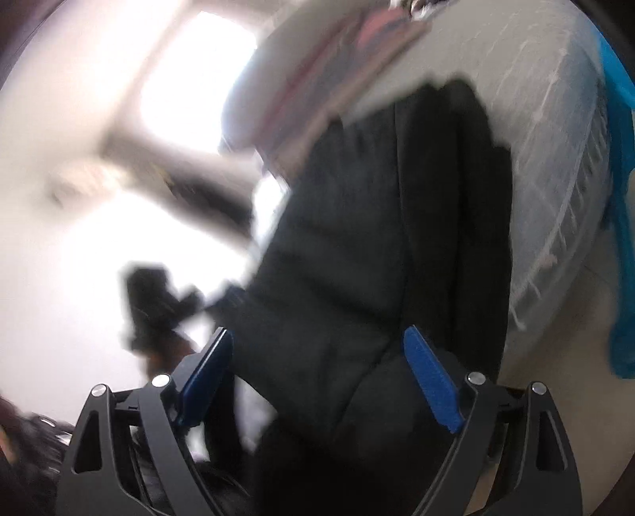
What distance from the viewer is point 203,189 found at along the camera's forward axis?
2.282 metres

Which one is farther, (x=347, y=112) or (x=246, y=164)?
(x=246, y=164)

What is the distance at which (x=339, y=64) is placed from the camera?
0.661m

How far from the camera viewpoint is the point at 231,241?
230.1cm

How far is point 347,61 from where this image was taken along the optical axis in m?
0.646

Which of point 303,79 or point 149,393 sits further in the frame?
point 303,79

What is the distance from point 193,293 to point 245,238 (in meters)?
2.331

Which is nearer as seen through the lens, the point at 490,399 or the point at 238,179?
the point at 490,399

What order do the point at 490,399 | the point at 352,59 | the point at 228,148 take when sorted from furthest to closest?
the point at 228,148 → the point at 352,59 → the point at 490,399

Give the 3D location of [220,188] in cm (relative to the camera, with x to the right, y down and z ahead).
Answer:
(-104.0, -79.1, 233.8)

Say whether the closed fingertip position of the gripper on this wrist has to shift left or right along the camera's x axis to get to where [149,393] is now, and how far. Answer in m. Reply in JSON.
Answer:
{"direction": "left", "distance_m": 0.061}

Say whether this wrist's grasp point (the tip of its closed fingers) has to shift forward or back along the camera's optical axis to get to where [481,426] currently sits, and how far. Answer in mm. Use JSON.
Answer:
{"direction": "back", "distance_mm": 81}

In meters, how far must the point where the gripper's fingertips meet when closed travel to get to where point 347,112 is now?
0.772

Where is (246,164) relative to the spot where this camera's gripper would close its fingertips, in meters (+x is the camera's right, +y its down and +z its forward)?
(-0.756, -1.064, 2.171)

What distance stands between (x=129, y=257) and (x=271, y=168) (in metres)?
1.181

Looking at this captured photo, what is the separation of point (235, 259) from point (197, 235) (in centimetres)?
42.9

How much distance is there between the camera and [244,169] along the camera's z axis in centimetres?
231.6

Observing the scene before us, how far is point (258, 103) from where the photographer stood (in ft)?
2.597

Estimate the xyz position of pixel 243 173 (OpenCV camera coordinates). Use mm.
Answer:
(-787, -937, 2331)

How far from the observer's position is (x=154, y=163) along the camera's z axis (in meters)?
2.054

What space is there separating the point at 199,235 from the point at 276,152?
141.3 cm

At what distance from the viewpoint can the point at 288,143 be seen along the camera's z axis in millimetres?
949

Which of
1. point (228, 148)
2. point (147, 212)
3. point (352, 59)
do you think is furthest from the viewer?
point (147, 212)

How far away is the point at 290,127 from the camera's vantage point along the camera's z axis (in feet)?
2.936

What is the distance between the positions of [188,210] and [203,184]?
1.047 ft

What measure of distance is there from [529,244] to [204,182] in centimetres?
267.3

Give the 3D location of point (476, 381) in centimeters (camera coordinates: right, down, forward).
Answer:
(5.7, 4.3, 6.8)
